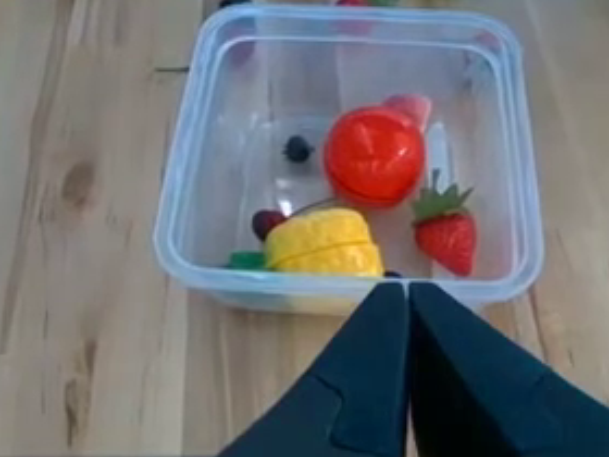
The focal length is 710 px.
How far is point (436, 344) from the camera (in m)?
0.084
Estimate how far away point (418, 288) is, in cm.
10.4
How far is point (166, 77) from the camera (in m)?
0.446
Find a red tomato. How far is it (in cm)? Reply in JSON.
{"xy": [375, 151], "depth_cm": 36.7}
